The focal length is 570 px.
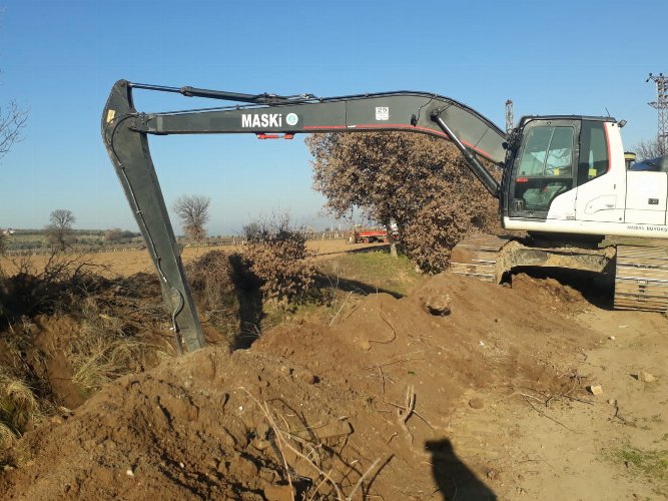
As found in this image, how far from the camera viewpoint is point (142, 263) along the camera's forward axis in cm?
2507

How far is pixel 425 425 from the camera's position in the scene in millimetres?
6211

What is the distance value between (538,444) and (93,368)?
5.22m

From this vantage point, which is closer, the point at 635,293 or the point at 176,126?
the point at 176,126

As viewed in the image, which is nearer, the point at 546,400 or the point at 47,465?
the point at 47,465

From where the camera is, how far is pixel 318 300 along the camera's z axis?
45.2 ft

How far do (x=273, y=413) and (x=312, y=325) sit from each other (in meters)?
2.65

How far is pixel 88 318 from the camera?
25.5 feet

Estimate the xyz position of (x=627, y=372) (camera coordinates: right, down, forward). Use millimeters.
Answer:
(4029, 1670, 7742)

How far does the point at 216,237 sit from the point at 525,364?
124 feet

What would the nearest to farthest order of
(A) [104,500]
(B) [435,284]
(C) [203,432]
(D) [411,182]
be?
1. (A) [104,500]
2. (C) [203,432]
3. (B) [435,284]
4. (D) [411,182]

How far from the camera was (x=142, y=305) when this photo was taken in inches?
339

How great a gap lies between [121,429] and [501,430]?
387 centimetres

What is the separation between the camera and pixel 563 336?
946cm

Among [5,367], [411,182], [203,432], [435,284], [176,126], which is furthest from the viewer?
[411,182]

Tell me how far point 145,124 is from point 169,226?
1.29m

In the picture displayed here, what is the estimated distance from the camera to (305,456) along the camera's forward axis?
479cm

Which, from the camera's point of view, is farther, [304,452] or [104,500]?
[304,452]

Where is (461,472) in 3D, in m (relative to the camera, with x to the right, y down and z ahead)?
(1.20, 2.10, 5.36)

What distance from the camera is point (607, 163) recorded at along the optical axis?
10.0 meters

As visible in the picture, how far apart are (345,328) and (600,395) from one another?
3352 mm

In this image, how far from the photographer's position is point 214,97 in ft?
25.1

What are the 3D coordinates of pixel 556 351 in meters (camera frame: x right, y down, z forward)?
(3.45, 1.56, 8.78)
